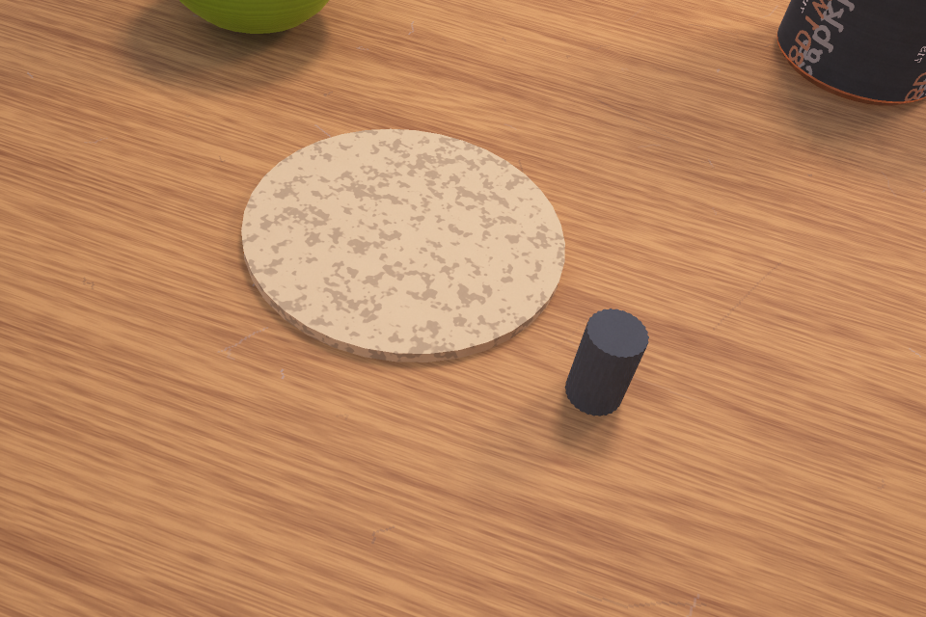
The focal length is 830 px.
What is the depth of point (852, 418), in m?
0.25
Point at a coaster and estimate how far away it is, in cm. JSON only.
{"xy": [402, 245], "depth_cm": 26.5}
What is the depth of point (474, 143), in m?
0.31
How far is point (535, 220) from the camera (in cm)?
28.1
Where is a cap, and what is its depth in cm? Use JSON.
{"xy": [606, 362], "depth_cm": 21.7}
